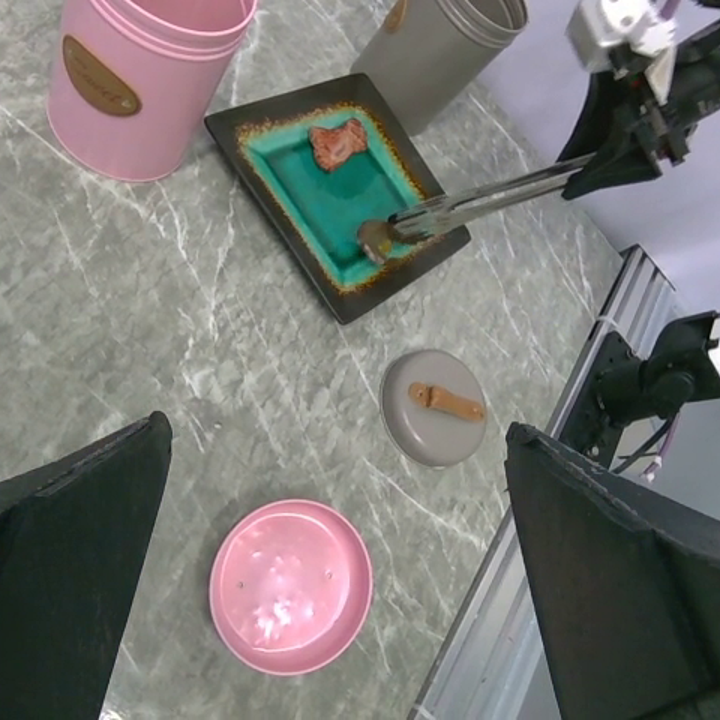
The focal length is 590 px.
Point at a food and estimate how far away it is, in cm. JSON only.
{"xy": [333, 146], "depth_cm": 55.5}
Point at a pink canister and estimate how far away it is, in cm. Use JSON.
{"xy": [140, 63], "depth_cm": 34.5}
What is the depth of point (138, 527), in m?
0.13
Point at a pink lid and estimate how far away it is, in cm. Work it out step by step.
Pixel: (290, 591)
Edge pixels: (291, 500), (291, 674)
Apparent size = 674 - 500 = 174 px
Real size ≈ 11.3 cm
Depth = focal length · real size / apparent size = 590 · 11.3 / 174 = 38.3 cm
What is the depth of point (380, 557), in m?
0.47
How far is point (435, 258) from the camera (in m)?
0.58
